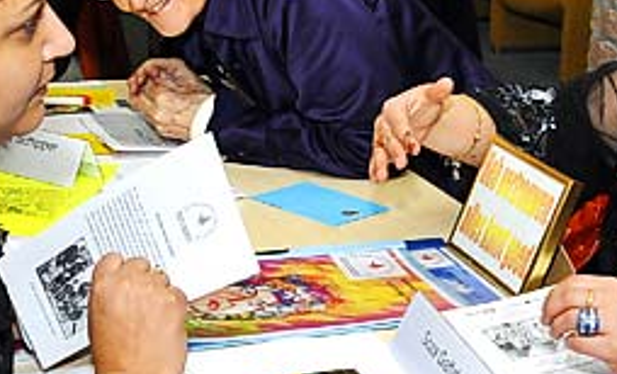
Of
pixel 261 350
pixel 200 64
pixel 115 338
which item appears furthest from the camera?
pixel 200 64

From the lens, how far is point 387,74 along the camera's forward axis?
7.53 ft

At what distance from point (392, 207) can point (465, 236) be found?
0.26 meters

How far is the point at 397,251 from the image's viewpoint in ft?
6.15

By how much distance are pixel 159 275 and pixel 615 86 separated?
94cm

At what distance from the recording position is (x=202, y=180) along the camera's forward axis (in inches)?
57.9

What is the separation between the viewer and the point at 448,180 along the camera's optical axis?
7.52ft

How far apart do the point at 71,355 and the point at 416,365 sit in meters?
0.39

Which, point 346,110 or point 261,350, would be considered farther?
point 346,110

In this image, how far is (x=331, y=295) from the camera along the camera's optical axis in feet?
5.60

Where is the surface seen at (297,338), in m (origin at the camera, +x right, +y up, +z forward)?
(-0.01, -0.18, 1.56)

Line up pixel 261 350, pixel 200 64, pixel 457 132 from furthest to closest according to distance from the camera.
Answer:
pixel 200 64 → pixel 457 132 → pixel 261 350

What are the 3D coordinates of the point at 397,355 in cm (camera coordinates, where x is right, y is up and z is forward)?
(10, -19, 150)

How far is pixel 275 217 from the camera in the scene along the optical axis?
202 centimetres

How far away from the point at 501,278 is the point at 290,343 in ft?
1.10

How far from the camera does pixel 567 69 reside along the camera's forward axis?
18.1ft

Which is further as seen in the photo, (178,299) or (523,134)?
(523,134)

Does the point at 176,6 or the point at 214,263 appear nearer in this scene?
the point at 214,263

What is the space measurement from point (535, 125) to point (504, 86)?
115 millimetres

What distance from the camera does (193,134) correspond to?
2415 millimetres

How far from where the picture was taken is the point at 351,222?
2008 mm

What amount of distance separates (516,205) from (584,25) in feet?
13.0

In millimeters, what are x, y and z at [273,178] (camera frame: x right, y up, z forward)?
(-59, 14, 2217)
